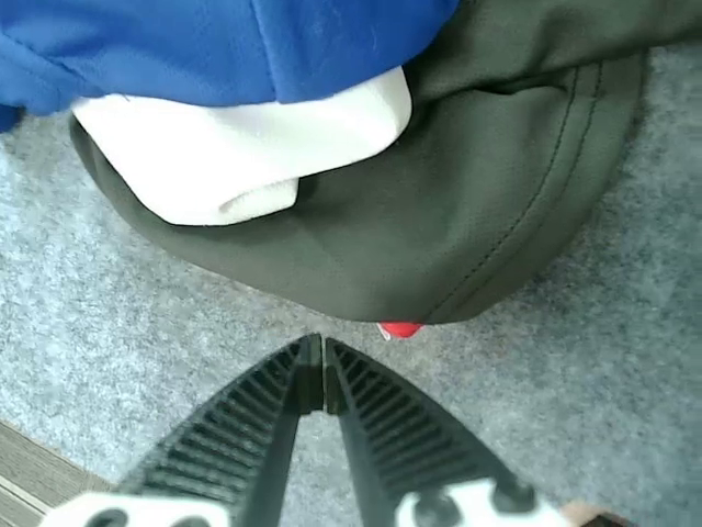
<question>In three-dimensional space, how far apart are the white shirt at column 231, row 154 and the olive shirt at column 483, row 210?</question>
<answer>Approximately 7.0 cm.</answer>
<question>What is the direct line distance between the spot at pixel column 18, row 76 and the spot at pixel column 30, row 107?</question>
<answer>Approximately 1.0 cm.</answer>
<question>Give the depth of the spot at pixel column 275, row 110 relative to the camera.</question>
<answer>Approximately 12.9 cm.</answer>
